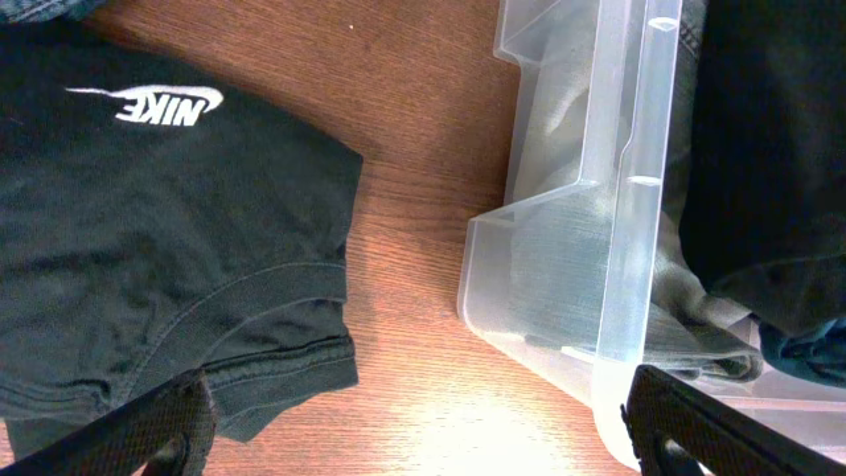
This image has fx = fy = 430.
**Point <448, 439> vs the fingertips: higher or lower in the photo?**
lower

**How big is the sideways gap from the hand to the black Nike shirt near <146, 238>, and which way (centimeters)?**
left by 11.1 centimetres

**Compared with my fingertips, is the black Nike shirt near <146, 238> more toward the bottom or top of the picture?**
top

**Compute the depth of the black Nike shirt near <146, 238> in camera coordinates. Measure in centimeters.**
roughly 17.0 centimetres

